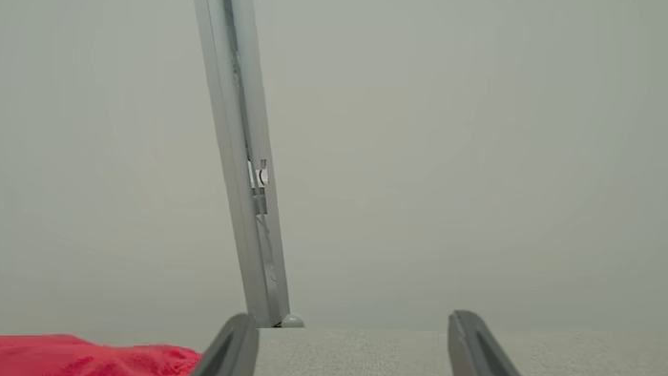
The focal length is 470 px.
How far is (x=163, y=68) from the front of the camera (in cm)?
71.1

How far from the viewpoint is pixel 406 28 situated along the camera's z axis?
2.189 ft

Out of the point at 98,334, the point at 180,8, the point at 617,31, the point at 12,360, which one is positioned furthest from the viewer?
the point at 98,334

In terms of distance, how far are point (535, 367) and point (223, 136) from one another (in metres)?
0.54

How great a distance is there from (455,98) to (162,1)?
41.8 centimetres

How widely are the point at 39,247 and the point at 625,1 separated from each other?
940 millimetres

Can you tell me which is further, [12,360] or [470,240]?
[470,240]

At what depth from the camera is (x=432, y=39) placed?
2.178 ft

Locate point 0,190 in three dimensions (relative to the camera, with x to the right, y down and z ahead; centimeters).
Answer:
(-54.7, 0.5, 78.4)

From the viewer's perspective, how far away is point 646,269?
0.66 m

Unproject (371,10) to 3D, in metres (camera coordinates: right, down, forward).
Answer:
(0.050, -0.228, 0.671)

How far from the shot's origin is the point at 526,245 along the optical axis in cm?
68.6

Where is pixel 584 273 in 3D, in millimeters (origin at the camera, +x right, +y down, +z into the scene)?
(375, 125, 677)

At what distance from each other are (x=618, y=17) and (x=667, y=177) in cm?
22.1

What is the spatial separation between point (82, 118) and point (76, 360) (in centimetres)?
57.5

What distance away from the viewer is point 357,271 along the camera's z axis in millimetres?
740

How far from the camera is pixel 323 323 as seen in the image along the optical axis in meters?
0.77

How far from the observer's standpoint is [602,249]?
2.189 feet

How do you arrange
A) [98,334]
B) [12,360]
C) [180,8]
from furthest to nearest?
[98,334]
[180,8]
[12,360]

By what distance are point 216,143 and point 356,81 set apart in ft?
0.73

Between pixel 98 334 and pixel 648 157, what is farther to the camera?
pixel 98 334

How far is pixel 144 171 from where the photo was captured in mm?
745
